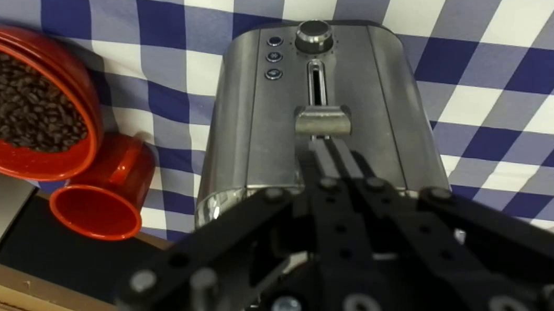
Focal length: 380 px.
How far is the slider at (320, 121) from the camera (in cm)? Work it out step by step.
True span ≈ 2.7 cm
Endpoints: (295, 121), (350, 121)
Span in the image = 350 - 295 = 55 px
Distance = focal length · true span / span in the image = 380 · 2.7 / 55 = 18.7 cm
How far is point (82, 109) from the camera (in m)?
0.305
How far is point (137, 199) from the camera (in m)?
0.383
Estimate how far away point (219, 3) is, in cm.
30.7
